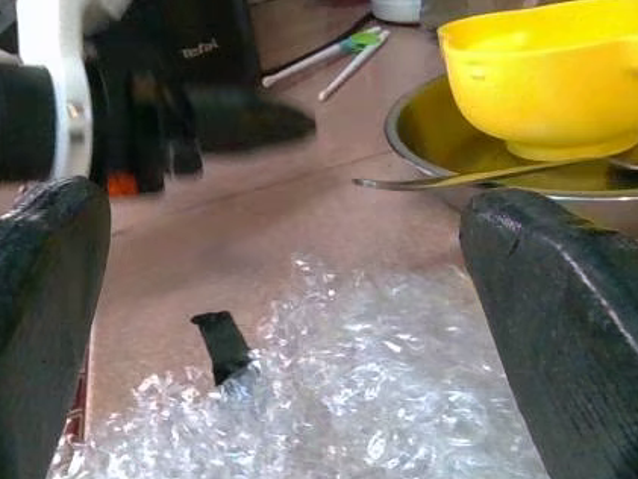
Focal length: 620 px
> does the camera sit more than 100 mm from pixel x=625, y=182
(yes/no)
Yes
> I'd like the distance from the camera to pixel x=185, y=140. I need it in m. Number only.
0.219
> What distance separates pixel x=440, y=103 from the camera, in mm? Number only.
302
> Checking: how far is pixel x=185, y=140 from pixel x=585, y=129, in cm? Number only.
15.6
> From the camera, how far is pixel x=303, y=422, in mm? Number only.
152
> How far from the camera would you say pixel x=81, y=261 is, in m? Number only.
0.083
